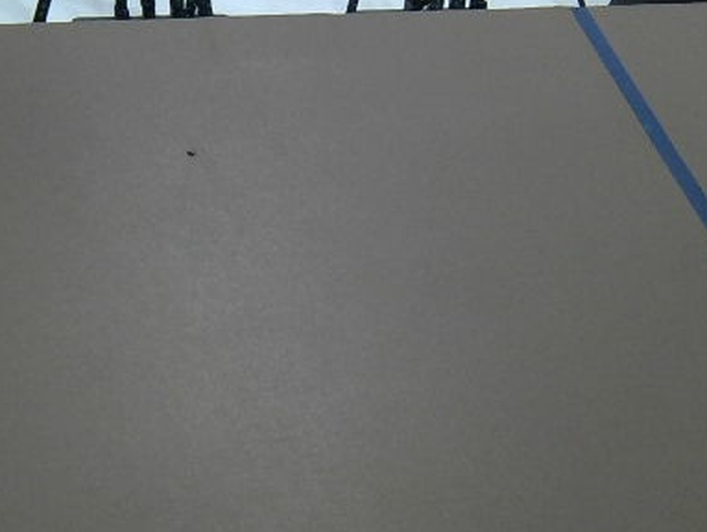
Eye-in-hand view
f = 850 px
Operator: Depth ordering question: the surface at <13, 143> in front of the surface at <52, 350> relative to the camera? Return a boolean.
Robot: false
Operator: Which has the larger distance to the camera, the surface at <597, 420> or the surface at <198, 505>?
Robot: the surface at <597, 420>
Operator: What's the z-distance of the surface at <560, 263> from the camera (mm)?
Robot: about 345 mm
